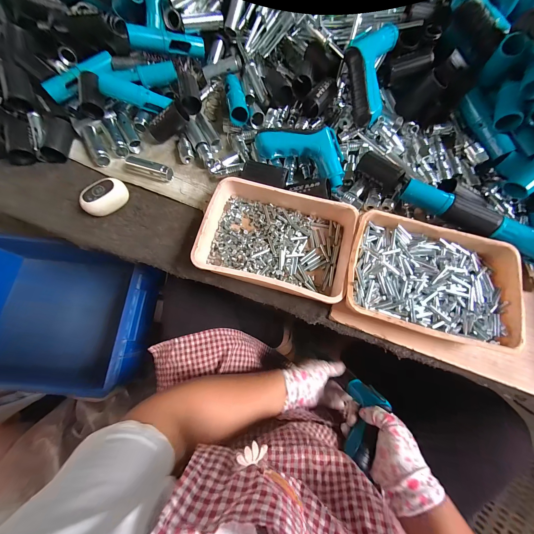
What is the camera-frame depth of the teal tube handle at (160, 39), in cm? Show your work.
Opposite edges: (127, 35), (204, 49)
Physical size across the line of sight ≈ 13.7 cm
Size in the image = √((204 − 127)² + (49 − 35)²) = 78 px
Focal length ≈ 240 px
Depth = focal length × physical size / size in the image = 240 × 13.7 / 78 = 42.2 cm
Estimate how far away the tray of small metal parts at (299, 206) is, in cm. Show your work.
Opposite edges: (201, 222), (349, 259)
Physical size across the line of sight ≈ 21.4 cm
Size in the image = √((349 − 201)² + (259 − 222)²) = 153 px
Depth = focal length × physical size / size in the image = 240 × 21.4 / 153 = 33.6 cm
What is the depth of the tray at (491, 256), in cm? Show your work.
Opposite edges: (348, 264), (525, 310)
Physical size across the line of sight ≈ 23.7 cm
Size in the image = √((525 − 348)² + (310 − 264)²) = 183 px
Depth = focal length × physical size / size in the image = 240 × 23.7 / 183 = 31.1 cm
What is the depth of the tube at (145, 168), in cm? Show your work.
Opposite edges: (124, 161), (173, 176)
Physical size across the line of sight ≈ 7.9 cm
Size in the image = √((173 − 124)² + (176 − 161)²) = 51 px
Depth = focal length × physical size / size in the image = 240 × 7.9 / 51 = 37.2 cm
